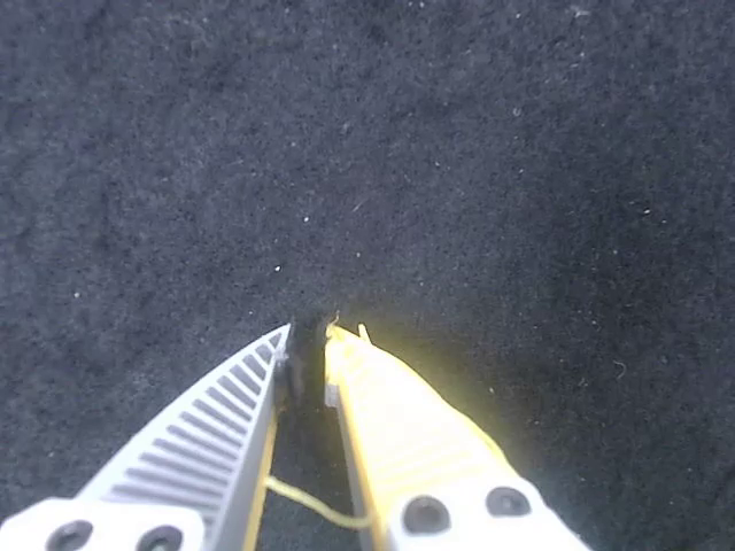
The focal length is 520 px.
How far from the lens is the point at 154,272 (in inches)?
4.80

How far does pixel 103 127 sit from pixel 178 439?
0.238ft

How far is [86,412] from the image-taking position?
0.124 m

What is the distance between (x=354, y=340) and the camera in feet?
0.390

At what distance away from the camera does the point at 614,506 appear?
136 millimetres

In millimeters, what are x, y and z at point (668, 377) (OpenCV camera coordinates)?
(81, 28, 135)

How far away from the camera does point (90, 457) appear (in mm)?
125

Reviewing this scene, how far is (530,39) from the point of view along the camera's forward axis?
124mm

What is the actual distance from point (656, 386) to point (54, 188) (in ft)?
0.504

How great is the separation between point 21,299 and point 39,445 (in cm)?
3.5

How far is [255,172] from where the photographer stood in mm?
122

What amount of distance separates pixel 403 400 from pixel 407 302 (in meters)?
0.033

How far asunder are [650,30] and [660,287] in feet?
0.205

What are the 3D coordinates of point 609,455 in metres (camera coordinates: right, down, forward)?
(0.066, 0.048, 0.135)

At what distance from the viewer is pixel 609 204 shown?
12.9 cm

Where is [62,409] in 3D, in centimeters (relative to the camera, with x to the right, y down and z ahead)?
(-6.8, 3.3, 12.3)

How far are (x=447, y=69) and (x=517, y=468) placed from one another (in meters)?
0.100

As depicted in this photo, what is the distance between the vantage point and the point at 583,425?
0.439ft
